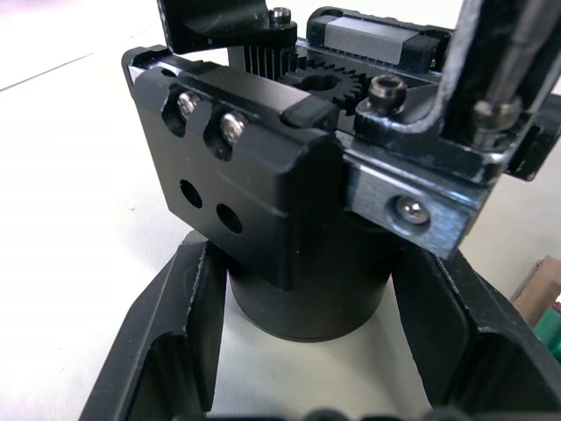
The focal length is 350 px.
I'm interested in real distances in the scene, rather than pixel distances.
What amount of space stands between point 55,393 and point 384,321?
0.087 meters

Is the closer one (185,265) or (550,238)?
(185,265)

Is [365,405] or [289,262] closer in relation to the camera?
[289,262]

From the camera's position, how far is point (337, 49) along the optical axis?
0.246 feet

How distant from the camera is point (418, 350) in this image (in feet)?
0.246

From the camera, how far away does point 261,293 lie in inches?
3.14

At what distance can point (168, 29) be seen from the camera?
0.068 meters

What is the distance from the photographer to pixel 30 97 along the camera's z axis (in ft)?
0.621

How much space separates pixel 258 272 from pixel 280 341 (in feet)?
0.117

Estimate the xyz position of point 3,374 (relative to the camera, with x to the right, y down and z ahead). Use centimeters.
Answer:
(-7.0, 4.2, 8.6)

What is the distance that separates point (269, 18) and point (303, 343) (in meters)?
0.080

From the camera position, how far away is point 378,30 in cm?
7.1

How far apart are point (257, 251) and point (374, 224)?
0.072 ft

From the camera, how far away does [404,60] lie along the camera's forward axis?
68 mm

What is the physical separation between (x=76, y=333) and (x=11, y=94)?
6.65 inches

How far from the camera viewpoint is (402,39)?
6.8 centimetres

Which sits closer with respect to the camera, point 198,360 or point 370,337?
point 198,360

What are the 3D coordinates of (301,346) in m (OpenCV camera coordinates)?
(0.006, 0.037, 0.093)

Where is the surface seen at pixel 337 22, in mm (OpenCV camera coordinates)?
(13, -41, 75)

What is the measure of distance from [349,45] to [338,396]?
0.083 meters

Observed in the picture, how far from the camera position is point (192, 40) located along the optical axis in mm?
69
